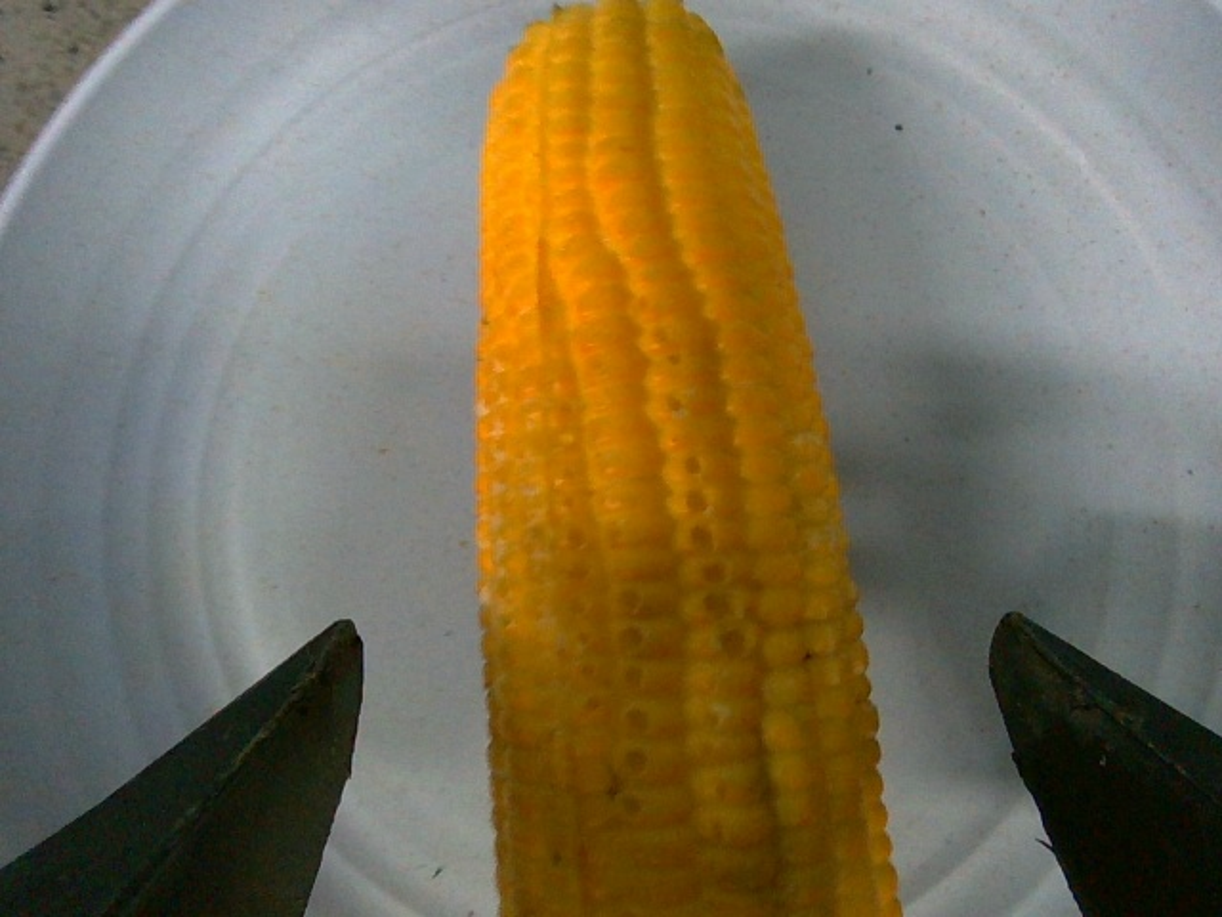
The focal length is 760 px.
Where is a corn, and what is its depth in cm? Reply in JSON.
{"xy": [659, 476], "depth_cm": 8.0}
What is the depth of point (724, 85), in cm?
9.9
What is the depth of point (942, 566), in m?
0.120
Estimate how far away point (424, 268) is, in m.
0.132
